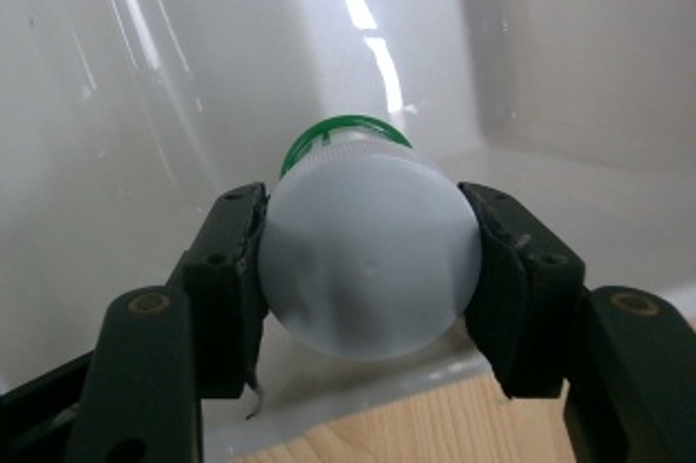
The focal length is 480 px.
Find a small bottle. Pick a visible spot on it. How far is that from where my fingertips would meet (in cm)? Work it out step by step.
Where the fingertips would meet: pixel (360, 224), depth ≈ 11.2 cm
Small bottle: pixel (371, 238), depth ≈ 8.4 cm
Forward = object depth - fingertip depth = 8.4 - 11.2 = -2.8 cm
Right of the fingertips ≈ 0.0 cm
Down from the fingertips ≈ 0.1 cm
Straight-line distance = √(forward² + right² + down²) = √((-2.8)² + 0.0² + 0.1²) = 2.8 cm
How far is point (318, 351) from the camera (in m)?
0.090
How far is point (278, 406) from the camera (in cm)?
8.5
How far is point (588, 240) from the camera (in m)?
0.121
